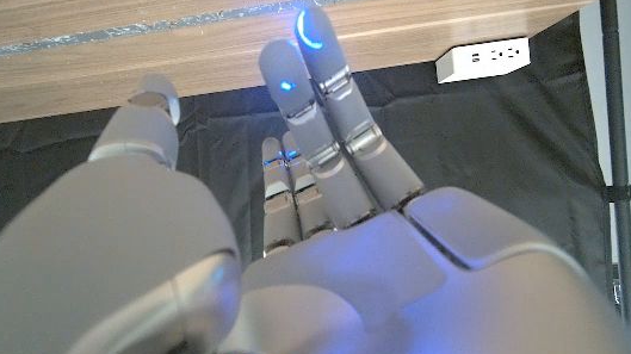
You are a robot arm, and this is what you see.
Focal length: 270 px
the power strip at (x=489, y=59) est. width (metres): 0.06
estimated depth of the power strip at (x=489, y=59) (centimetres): 48
